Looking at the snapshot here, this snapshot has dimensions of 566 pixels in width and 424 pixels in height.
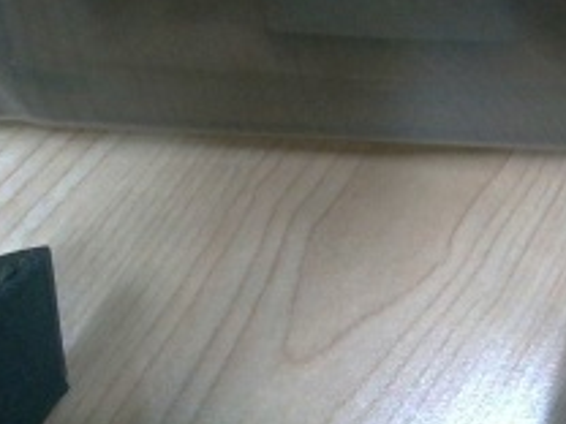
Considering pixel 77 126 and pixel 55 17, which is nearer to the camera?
pixel 55 17

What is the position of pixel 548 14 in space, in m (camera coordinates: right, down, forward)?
(0.032, -0.024, 0.072)

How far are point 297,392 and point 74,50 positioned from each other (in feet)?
0.200

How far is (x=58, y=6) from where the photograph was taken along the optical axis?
0.079 metres

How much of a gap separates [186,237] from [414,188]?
0.141 feet

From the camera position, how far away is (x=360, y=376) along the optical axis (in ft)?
0.308

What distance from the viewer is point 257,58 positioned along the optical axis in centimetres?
8.3

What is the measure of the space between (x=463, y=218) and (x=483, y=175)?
0.010 meters

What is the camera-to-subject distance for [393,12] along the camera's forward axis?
7.4 cm

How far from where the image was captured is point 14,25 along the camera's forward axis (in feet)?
0.283

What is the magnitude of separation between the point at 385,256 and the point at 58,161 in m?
0.064

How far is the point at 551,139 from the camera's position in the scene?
0.098m

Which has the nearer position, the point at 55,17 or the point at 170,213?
the point at 55,17

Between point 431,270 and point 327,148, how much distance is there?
3.1 cm

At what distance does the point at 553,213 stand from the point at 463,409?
41 mm

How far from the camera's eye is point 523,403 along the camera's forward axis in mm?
92

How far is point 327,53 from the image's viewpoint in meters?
0.081

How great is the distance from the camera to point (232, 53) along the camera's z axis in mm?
83

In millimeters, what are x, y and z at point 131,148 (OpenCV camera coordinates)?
(-29, -12, 115)

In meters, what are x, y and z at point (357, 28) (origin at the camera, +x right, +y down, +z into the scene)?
(0.010, -0.023, 0.077)

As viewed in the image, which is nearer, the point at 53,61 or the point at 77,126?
the point at 53,61
